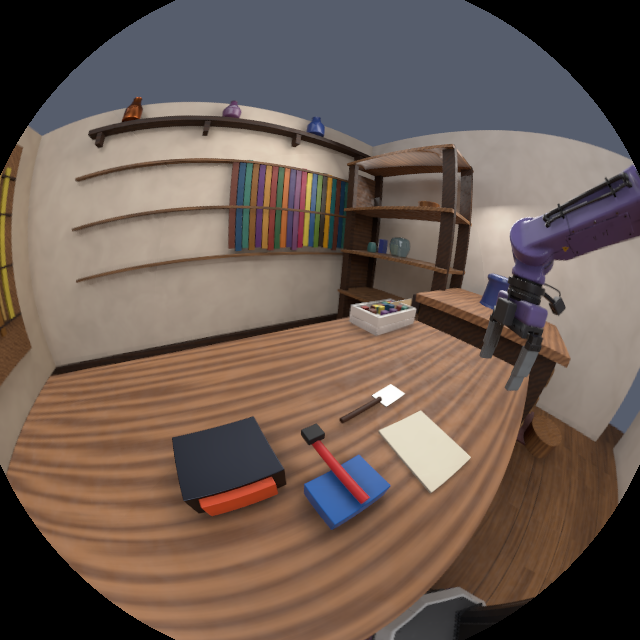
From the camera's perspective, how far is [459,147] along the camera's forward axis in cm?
156.9

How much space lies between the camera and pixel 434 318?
1403 mm

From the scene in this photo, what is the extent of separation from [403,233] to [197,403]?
302.6 centimetres

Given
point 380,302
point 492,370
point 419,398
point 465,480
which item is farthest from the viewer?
point 380,302

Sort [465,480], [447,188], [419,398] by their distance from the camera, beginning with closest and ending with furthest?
[465,480] → [419,398] → [447,188]

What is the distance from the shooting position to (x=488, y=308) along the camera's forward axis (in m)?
1.286

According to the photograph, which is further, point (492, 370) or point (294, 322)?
point (294, 322)

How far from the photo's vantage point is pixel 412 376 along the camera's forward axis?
0.657 metres

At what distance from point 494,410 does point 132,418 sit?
1052 mm

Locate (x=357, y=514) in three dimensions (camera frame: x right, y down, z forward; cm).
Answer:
(6.5, 33.9, 25.4)

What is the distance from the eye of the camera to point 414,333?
0.993m

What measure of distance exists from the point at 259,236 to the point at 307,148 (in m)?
1.403

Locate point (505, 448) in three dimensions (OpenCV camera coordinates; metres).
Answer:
(0.488, 0.338, 0.328)

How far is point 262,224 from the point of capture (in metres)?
2.203

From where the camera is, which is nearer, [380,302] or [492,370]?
[492,370]

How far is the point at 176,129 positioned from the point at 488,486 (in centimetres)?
321.7

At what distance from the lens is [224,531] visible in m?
0.195

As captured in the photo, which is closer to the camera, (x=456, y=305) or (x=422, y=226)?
(x=456, y=305)

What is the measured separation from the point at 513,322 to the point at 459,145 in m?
2.905

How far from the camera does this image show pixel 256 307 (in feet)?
8.581

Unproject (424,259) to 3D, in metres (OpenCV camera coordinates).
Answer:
(1.379, -0.798, 2.481)

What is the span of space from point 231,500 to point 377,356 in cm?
67.3

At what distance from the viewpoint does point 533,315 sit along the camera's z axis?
18.7 centimetres
